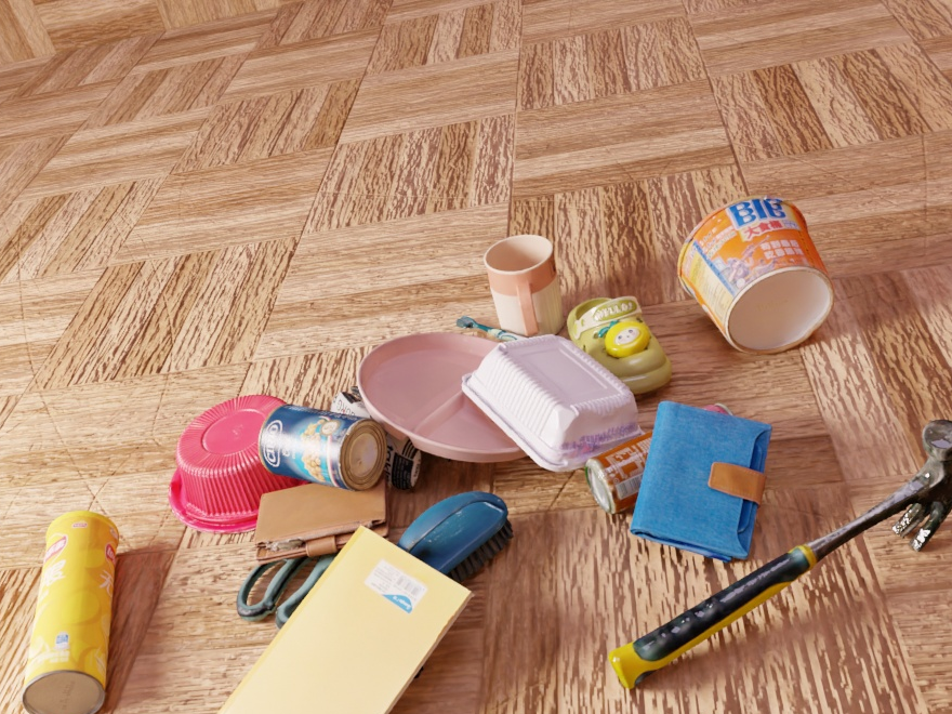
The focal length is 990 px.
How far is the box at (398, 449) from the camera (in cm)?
108.0
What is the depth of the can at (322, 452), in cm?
99.7
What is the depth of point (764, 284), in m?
1.019
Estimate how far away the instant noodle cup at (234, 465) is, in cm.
109.4
